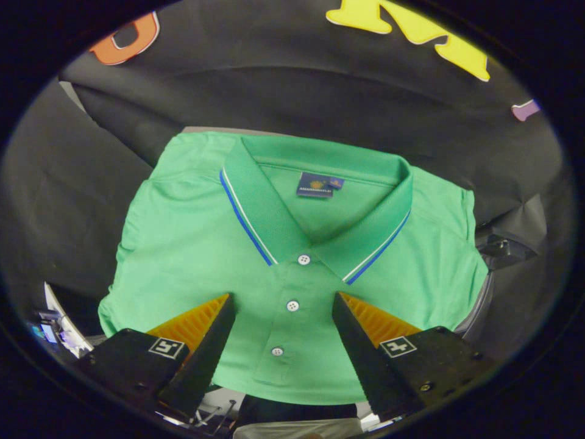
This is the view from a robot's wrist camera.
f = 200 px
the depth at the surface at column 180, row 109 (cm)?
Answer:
51.7 centimeters, roughly.
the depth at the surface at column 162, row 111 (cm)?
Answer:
50.5 centimeters, roughly.
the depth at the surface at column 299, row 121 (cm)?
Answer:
60.8 centimeters, roughly.
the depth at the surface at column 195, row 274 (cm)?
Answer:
14.6 centimeters, roughly.
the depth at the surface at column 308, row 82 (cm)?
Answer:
41.1 centimeters, roughly.
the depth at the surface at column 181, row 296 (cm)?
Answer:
13.7 centimeters, roughly.
